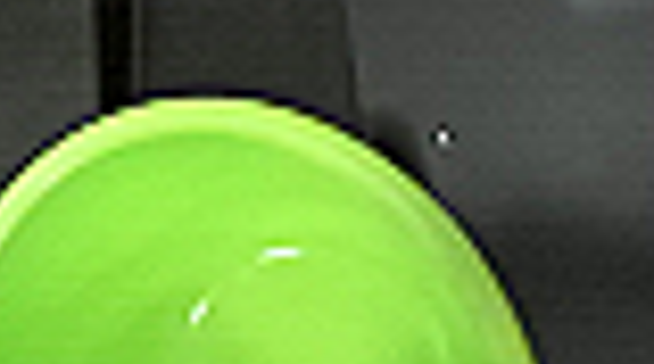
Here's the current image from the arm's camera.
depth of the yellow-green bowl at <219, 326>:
180 millimetres.
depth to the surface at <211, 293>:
180 millimetres.
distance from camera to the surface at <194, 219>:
170 millimetres.
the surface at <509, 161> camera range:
408 millimetres.
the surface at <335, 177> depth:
151 millimetres.
